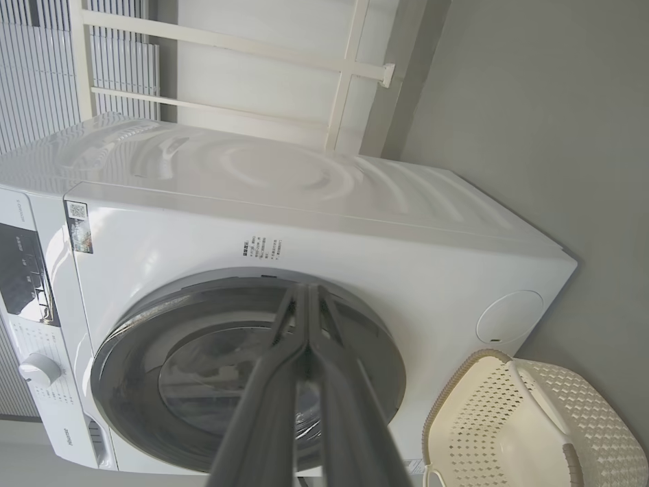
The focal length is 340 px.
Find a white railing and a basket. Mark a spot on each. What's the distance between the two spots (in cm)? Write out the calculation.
White railing: at (87, 18), depth ~ 106.7 cm
Basket: at (523, 427), depth ~ 56.3 cm
Difference across the image ~ 152.5 cm
Depth difference = 106.7 - 56.3 = 50.4 cm
Total distance = sqrt(difference across the image**2 + depth difference**2) = sqrt(152.5**2 + 50.4**2) = 160.6 cm
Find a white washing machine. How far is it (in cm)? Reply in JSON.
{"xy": [154, 223], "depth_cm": 38.9}
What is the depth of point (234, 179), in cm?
50.7
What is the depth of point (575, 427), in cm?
36.8
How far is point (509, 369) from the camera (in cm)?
42.9
